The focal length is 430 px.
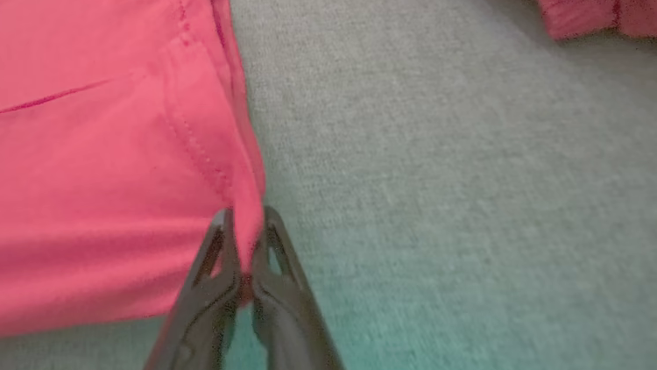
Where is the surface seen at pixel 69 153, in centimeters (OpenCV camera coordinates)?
(-8.1, -1.0, 12.3)

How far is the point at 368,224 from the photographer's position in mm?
130

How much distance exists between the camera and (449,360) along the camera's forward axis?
113mm

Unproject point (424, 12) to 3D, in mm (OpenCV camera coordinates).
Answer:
(38, -70, 186)

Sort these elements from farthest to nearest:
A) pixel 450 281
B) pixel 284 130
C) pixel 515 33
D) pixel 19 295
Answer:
pixel 515 33 > pixel 284 130 > pixel 450 281 > pixel 19 295

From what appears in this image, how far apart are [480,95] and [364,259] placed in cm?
7.6

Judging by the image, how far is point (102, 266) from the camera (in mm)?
106

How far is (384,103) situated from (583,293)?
0.080 meters

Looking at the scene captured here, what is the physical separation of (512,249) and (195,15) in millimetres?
136

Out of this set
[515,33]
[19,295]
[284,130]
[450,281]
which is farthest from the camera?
[515,33]

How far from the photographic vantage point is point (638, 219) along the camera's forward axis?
14.0 cm

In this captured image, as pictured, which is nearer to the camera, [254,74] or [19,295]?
[19,295]

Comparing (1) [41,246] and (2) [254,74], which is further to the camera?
(2) [254,74]

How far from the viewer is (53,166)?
0.120m

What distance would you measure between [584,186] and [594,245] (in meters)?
0.019

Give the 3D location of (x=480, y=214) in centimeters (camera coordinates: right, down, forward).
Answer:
(4.3, 0.9, 13.6)

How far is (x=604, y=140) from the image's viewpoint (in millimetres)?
155

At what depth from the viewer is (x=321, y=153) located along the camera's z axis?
14.2 cm

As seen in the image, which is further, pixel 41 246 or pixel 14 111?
pixel 14 111

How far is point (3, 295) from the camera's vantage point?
0.322ft

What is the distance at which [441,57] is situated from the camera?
171 mm

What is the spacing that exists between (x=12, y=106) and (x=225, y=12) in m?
0.090

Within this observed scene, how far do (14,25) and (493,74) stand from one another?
0.195 m
